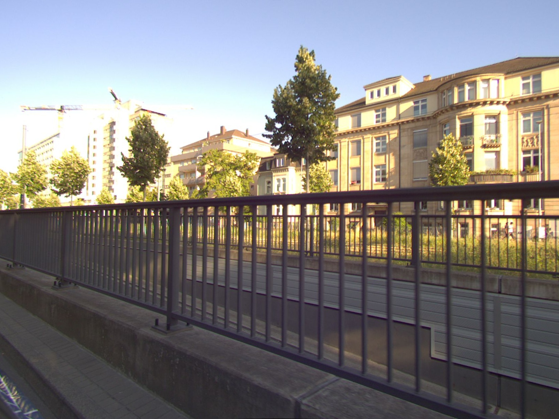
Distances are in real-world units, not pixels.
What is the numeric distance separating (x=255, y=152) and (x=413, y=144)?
34.5 m

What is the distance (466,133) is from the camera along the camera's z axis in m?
43.1

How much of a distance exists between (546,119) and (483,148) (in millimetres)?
5693

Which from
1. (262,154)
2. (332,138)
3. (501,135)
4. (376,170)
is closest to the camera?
(332,138)

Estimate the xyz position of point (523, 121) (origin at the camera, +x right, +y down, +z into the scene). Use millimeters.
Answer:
(24268, -8559, 34771)

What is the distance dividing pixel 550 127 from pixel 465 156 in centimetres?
2006

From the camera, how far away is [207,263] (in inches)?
416

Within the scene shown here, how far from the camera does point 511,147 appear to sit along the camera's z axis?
34956mm

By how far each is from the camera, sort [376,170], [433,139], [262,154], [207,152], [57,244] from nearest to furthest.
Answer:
[57,244]
[433,139]
[376,170]
[207,152]
[262,154]

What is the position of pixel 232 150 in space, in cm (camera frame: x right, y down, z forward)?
(-878, -1061, 6465)

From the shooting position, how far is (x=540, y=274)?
662cm

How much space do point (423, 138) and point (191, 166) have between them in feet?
148

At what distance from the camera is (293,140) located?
32.2ft

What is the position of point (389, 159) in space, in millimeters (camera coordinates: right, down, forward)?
(13745, -6076, 43525)

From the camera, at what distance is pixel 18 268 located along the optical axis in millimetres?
5901

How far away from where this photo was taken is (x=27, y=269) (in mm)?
5958

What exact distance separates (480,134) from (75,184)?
36.4 m

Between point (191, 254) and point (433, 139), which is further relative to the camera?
point (433, 139)

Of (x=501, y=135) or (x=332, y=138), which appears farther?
(x=501, y=135)

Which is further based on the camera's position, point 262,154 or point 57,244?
point 262,154

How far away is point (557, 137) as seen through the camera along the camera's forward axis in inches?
1281

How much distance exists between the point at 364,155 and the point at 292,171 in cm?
1201

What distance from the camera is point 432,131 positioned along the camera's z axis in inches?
1579
